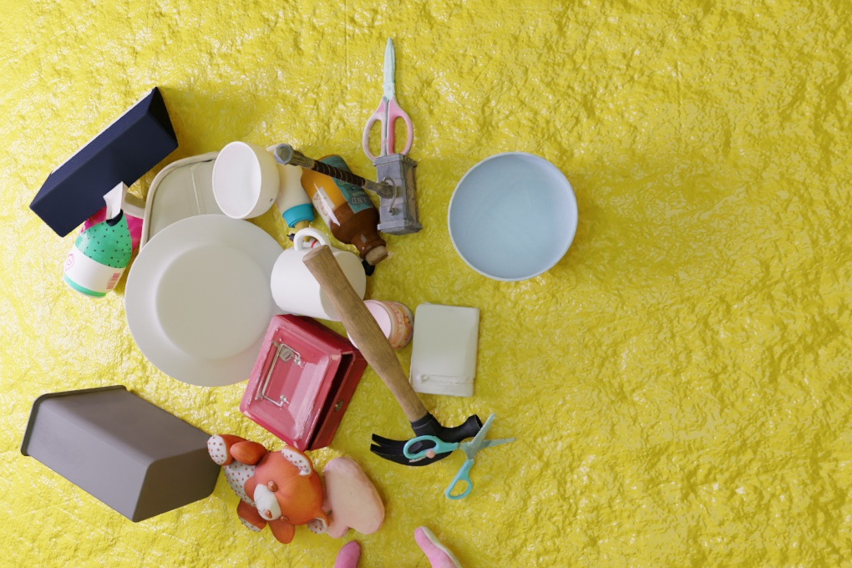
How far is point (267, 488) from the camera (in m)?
0.98
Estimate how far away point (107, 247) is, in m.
1.18
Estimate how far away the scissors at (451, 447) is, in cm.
93.8
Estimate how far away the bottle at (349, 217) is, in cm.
102.3
